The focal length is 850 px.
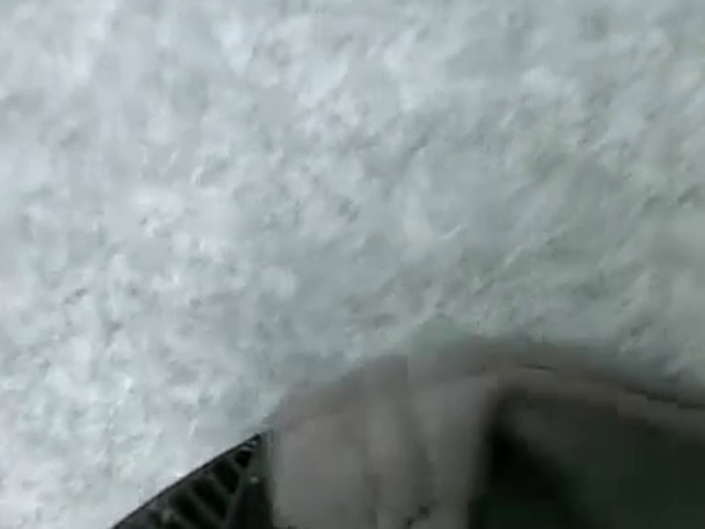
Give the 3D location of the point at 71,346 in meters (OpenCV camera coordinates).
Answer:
(-0.041, 0.012, 0.122)

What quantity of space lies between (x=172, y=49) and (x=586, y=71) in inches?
2.02

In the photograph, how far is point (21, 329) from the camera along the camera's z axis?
0.395 feet

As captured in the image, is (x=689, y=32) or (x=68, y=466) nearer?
(x=689, y=32)

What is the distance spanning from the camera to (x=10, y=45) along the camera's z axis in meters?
0.11

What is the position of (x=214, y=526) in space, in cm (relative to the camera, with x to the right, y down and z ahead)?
(-1.8, 3.3, 10.6)

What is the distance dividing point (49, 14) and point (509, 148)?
5.9 centimetres

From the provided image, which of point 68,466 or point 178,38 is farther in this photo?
point 68,466

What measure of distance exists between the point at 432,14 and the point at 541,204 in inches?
1.11

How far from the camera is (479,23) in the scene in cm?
10.6

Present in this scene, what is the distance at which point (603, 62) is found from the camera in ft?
0.35

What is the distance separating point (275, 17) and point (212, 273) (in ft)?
0.12

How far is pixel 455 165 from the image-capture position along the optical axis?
0.368ft

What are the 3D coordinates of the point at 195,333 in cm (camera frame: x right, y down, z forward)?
(-2.3, 1.0, 12.2)

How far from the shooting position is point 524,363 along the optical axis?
0.12 metres

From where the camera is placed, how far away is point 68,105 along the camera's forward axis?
0.11 metres

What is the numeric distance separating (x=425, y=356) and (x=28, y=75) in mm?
64

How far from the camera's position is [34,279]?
0.388 feet

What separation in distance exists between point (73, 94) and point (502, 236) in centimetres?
5.9

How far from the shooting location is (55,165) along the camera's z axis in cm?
11.2
